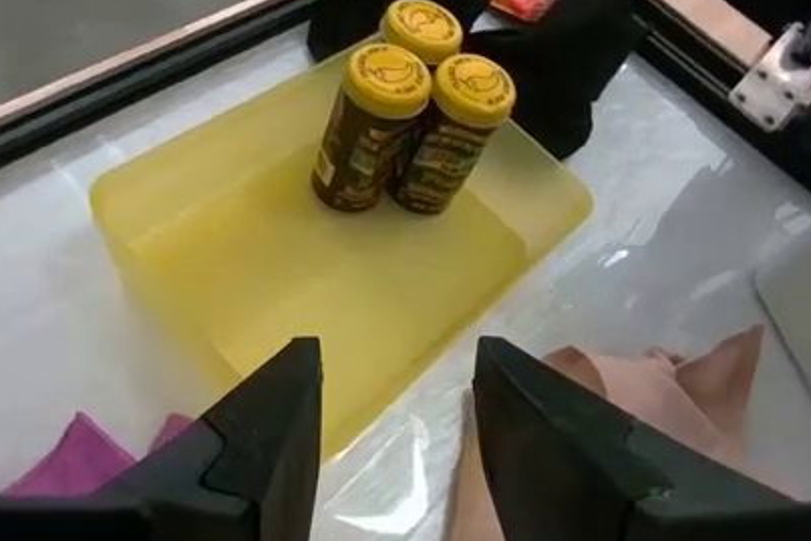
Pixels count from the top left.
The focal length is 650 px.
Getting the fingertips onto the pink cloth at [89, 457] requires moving 0.124m to the left, 0.126m down and 0.143m forward.
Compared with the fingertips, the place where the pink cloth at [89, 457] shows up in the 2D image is lower.
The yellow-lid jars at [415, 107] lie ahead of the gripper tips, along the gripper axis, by 0.271m.
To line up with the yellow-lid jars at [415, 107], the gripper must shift right.
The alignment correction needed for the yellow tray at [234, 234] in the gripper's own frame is 0.082m to the left and 0.073m down.
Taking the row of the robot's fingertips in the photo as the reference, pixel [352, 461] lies below it.
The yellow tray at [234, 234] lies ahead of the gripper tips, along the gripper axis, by 0.300m.
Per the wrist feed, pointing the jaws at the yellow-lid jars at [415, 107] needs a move up.
